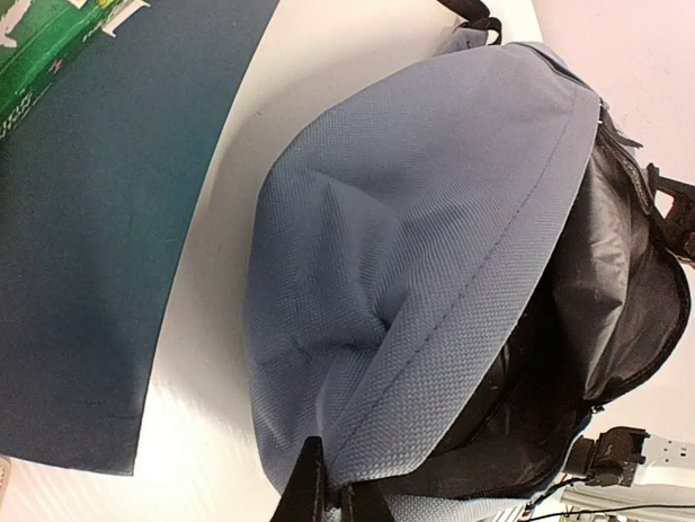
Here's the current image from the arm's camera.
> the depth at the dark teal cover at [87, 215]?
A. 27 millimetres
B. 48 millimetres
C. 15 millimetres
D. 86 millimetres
D
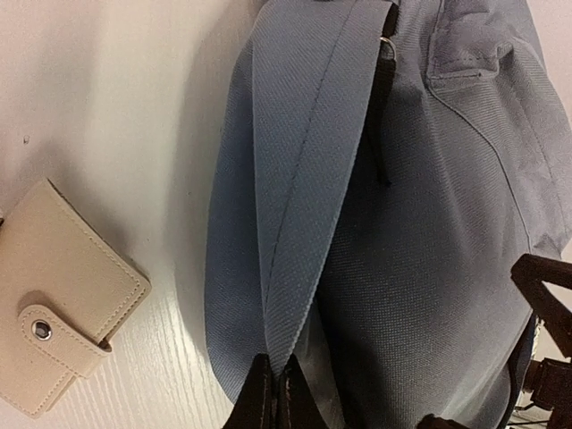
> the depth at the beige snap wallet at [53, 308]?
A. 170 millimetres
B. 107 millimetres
B
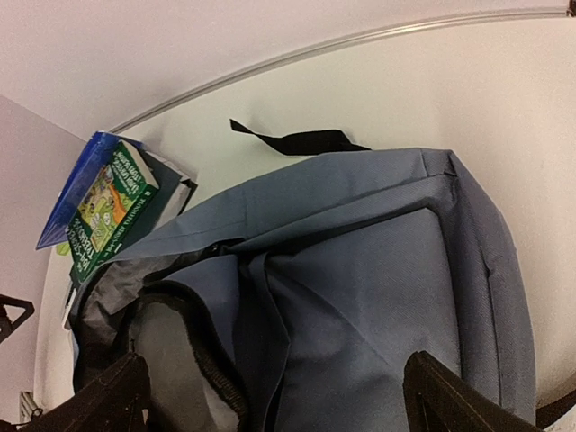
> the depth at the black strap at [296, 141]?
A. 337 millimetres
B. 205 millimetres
A
